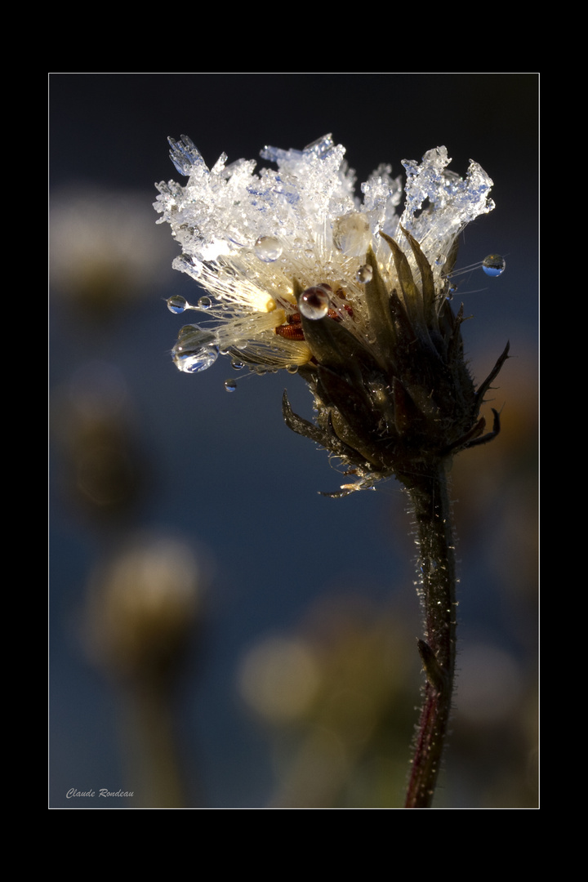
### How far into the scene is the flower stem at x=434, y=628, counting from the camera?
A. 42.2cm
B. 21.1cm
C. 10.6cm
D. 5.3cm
D

